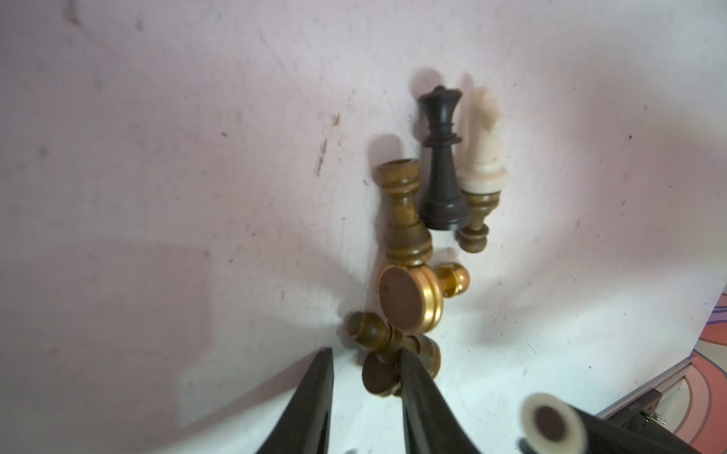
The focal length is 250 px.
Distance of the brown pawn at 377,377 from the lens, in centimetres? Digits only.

9.9

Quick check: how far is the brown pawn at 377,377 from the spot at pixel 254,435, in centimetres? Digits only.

4.9

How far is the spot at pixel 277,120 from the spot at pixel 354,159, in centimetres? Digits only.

2.4

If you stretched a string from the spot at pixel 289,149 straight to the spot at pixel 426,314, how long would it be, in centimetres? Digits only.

6.2

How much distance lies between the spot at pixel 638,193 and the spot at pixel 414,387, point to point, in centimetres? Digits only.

21.3

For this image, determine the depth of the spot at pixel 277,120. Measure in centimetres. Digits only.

6.7

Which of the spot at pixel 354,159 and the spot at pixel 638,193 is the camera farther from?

spot at pixel 638,193

